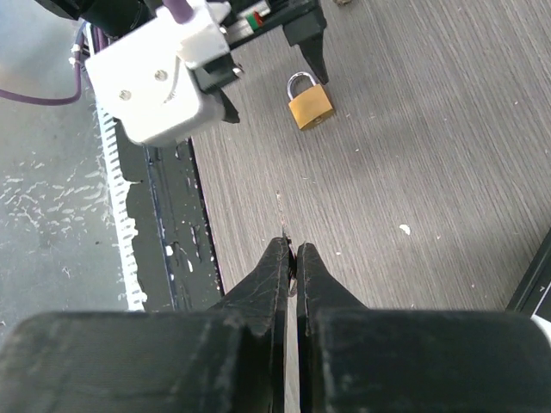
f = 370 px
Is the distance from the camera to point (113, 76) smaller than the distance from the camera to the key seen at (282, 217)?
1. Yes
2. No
1
